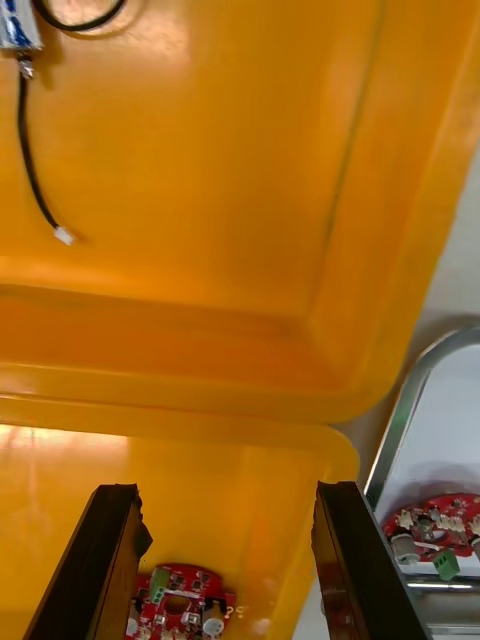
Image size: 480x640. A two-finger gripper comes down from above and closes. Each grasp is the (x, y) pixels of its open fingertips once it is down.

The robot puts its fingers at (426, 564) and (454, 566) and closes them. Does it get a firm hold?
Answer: Yes

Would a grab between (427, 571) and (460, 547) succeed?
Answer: Yes

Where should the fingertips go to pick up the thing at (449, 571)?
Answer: [[425, 556], [461, 562]]

